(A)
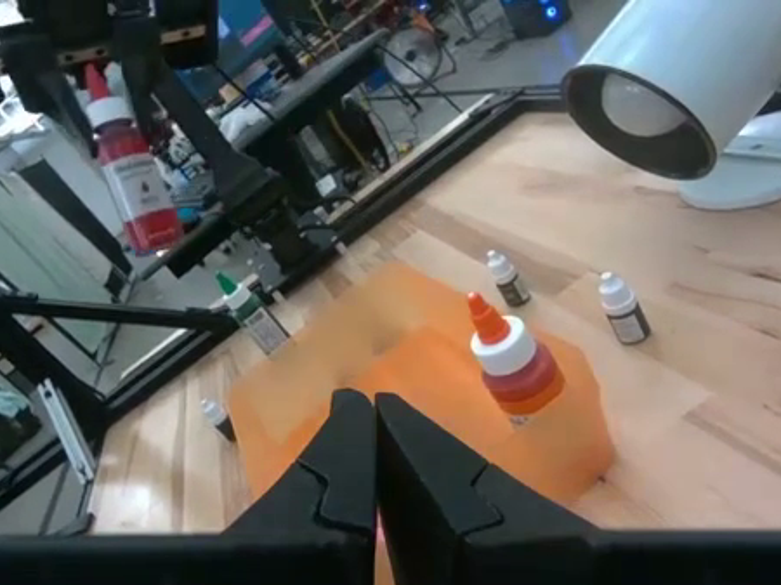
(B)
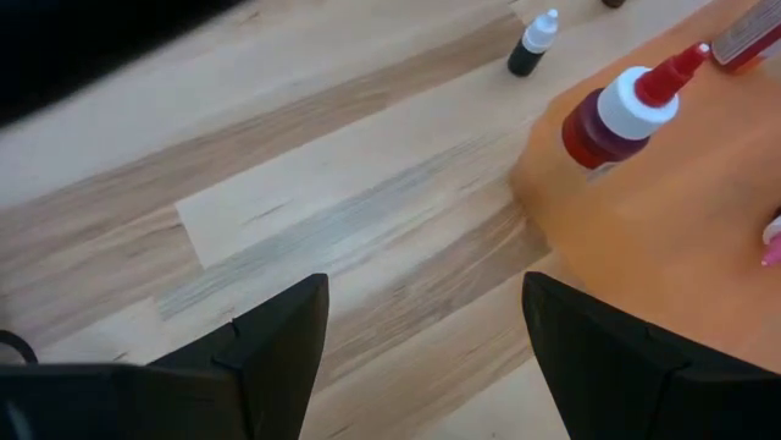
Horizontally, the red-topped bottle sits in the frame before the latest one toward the left.
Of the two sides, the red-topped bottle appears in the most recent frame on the right.
